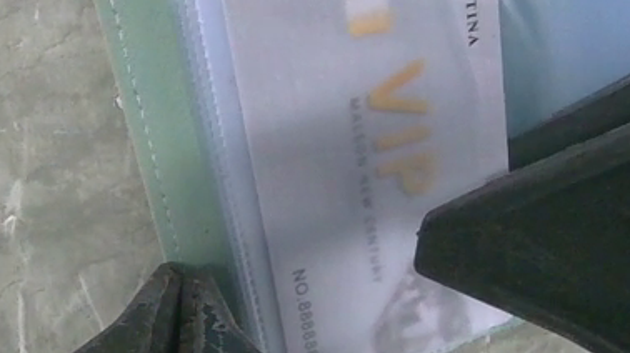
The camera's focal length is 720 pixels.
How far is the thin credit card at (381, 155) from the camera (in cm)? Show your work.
Real size ~ 5.1 cm
Endpoints: (254, 179), (505, 132)
Size in pixels = sqrt((505 - 254)**2 + (179 - 132)**2) = 255 px
Distance from the camera = focal length * real size / size in pixels = 720 * 5.1 / 255 = 14.4 cm
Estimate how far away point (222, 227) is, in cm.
14.8
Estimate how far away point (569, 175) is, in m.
0.108
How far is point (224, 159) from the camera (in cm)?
14.3
